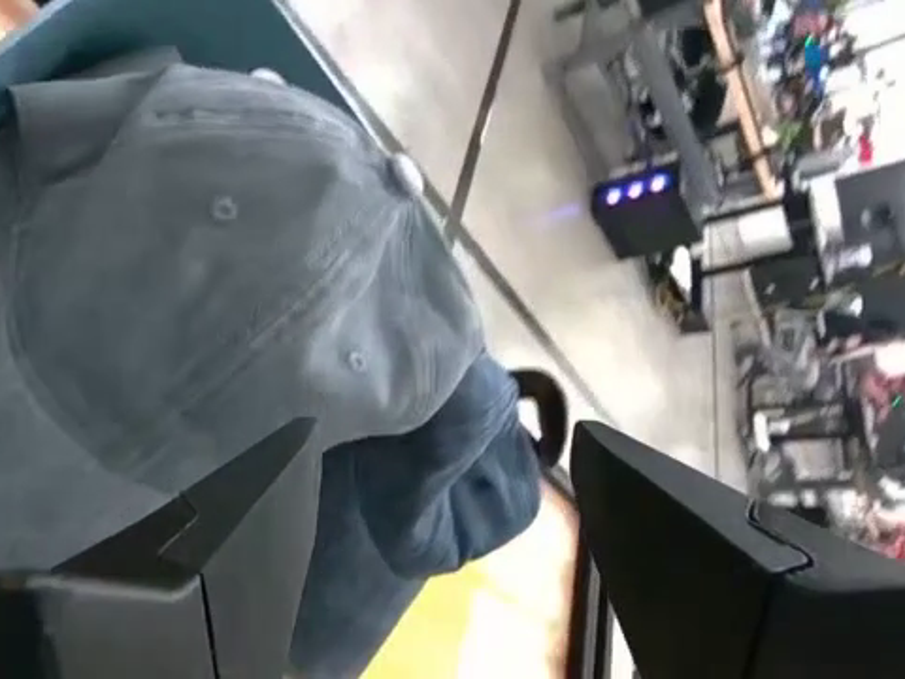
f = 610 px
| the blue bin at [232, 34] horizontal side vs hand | left |
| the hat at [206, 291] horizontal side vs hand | left |
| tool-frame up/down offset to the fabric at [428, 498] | 13.5 cm down |
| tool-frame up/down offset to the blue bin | 9.6 cm up |
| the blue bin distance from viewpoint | 29.4 cm |
